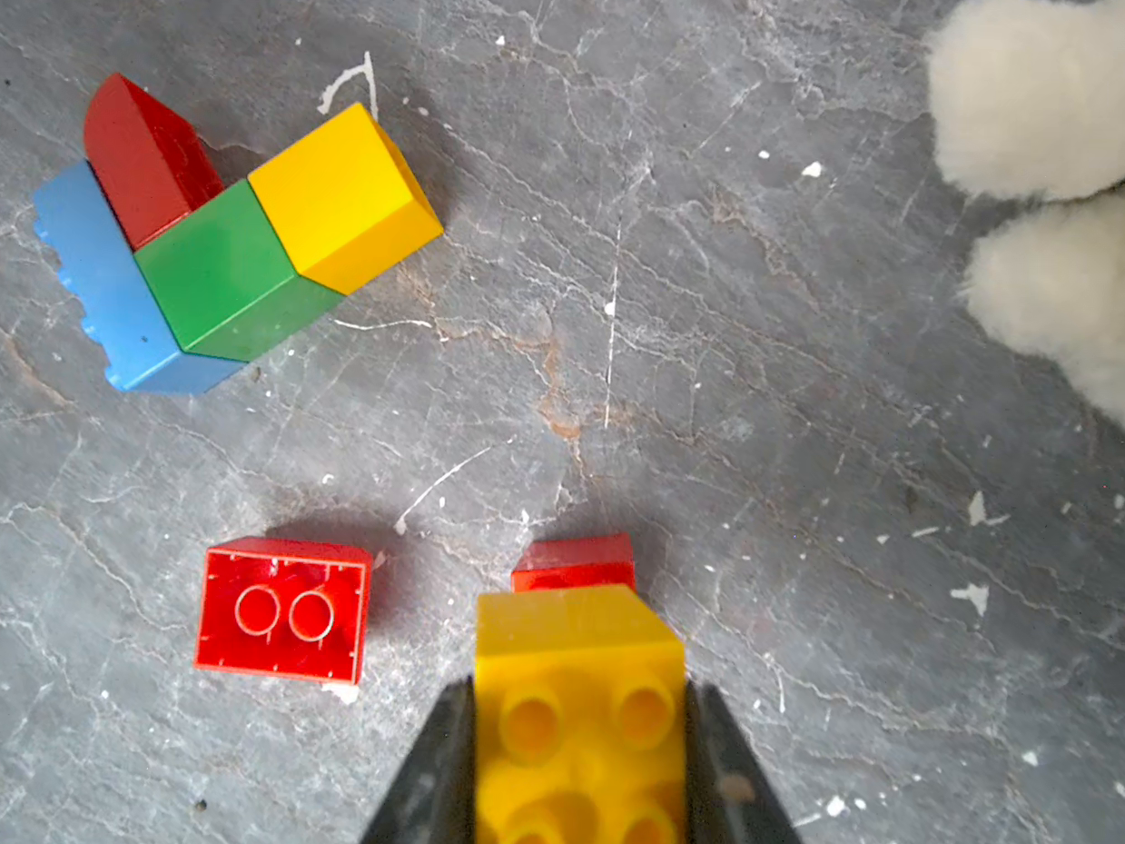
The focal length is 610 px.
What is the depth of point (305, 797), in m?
0.191
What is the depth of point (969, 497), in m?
0.187
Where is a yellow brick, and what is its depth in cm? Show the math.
Pixel: (342, 199)
Endpoints: (282, 244), (405, 164)
Apparent span = sqrt((405 - 282)^2 + (244 - 164)^2) = 147 px
Actual span: about 4.0 cm
Depth = focal length * actual span / apparent span = 610 * 4.0 / 147 = 16.6 cm
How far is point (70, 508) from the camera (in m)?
0.202
